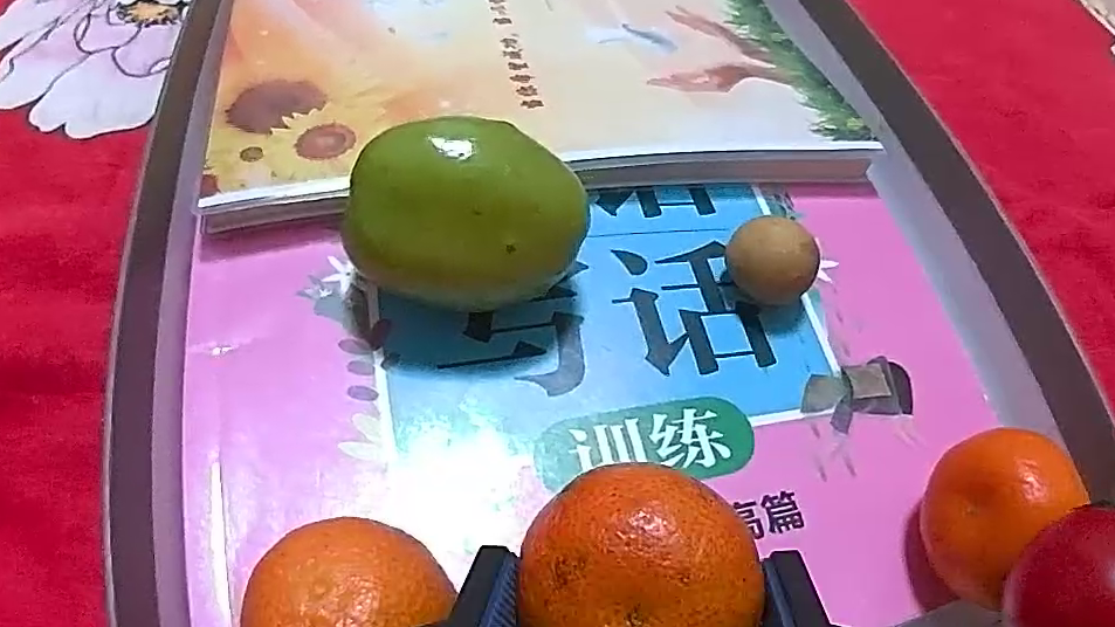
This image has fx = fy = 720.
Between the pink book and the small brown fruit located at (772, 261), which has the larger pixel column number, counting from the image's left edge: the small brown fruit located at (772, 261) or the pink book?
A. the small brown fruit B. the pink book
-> A. the small brown fruit
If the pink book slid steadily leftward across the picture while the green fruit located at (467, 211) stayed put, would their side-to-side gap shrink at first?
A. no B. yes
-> A. no
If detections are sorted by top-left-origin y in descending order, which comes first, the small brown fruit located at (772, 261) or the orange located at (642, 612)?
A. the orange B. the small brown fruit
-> A. the orange
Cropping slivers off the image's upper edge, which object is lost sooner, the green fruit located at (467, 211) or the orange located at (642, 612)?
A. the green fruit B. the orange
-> A. the green fruit
